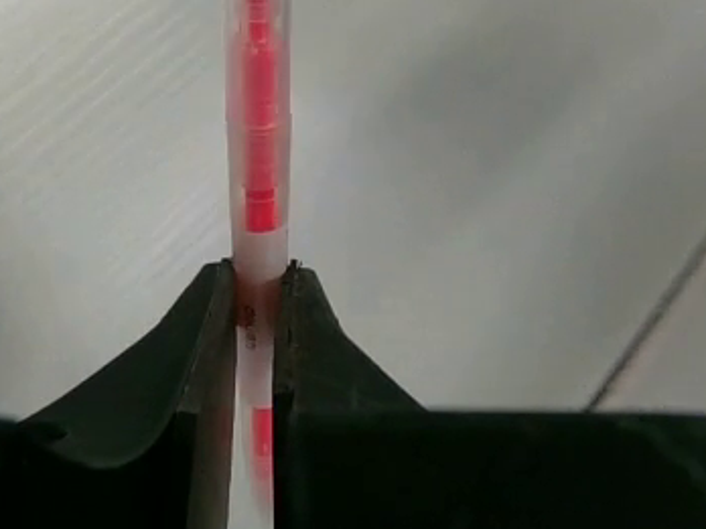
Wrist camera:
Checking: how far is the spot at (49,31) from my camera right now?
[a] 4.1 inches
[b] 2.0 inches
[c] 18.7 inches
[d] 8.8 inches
[d]
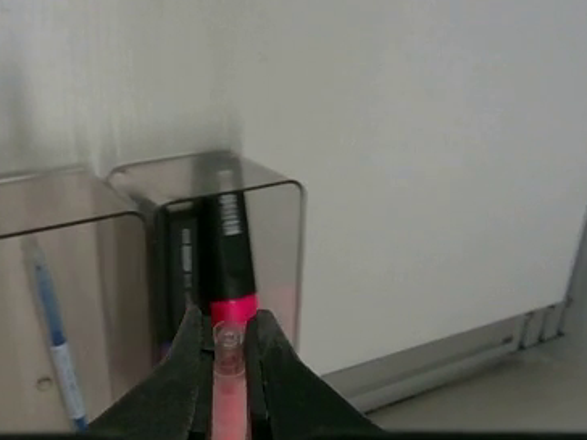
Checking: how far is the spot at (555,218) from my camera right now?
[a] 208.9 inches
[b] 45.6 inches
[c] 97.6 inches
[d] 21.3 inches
[d]
